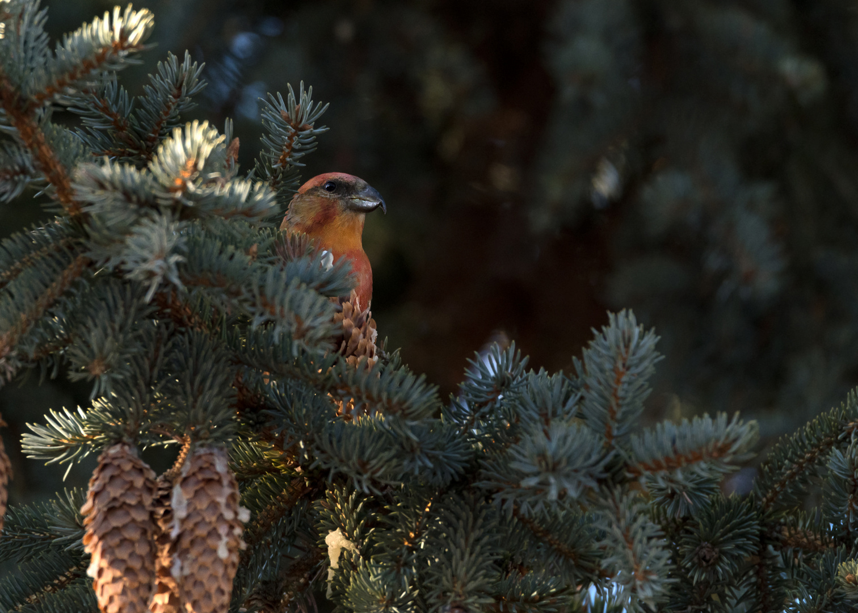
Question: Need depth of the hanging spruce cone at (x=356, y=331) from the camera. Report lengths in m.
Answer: 0.49 m

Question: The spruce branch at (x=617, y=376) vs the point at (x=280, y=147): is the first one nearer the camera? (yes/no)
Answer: yes

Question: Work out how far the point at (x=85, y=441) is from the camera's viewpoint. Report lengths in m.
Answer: 0.42 m

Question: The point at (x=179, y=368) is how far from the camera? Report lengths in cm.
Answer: 42 cm

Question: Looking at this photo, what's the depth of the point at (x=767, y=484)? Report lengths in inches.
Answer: 19 in

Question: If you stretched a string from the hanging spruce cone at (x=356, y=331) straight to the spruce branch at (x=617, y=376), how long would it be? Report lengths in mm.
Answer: 125 mm

